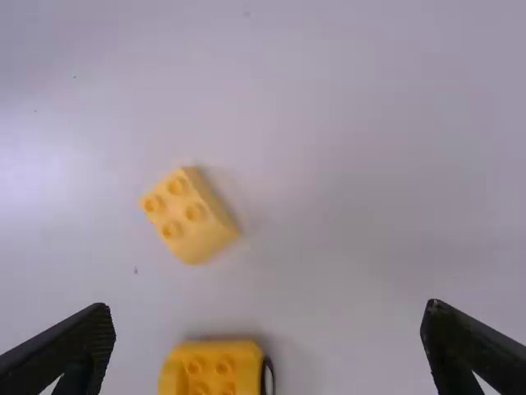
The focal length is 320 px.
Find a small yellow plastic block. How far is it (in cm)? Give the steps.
Location: (189, 216)
Edges: (163, 180), (214, 253)
Span in pixels = √((214 − 163)² + (253 − 180)²) = 89 px
True span ≈ 4.6 cm
Distance = focal length × true span / span in pixels = 320 × 4.6 / 89 = 16.5 cm
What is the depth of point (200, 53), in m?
0.171
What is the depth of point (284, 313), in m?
0.178
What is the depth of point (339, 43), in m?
0.158
